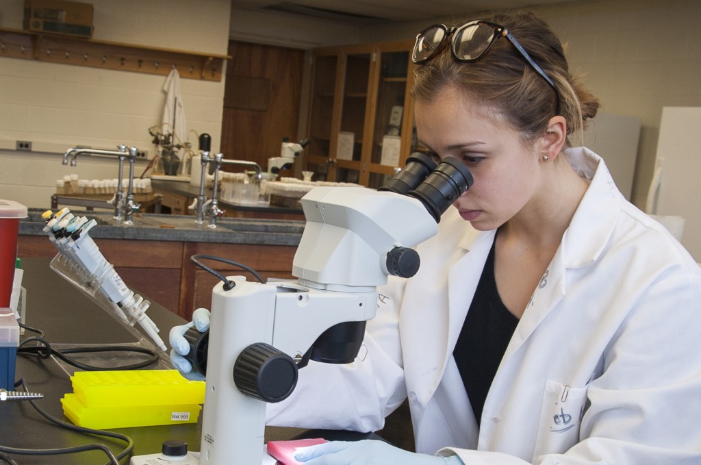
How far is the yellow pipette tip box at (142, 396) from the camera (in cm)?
111.1
